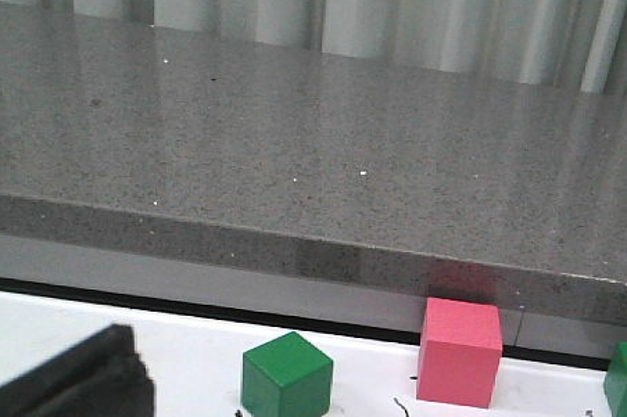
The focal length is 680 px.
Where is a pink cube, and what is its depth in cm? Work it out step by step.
Pixel: (459, 355)
Opposite edges: (454, 403), (467, 302)
Span in the image = √((467 - 454)² + (403 - 302)²) = 102 px
Physical span ≈ 8.3 cm
Depth = focal length × physical span / span in the image = 680 × 8.3 / 102 = 55.3 cm
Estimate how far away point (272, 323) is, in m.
0.610
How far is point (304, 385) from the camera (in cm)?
48.5
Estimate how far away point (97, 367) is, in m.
0.082
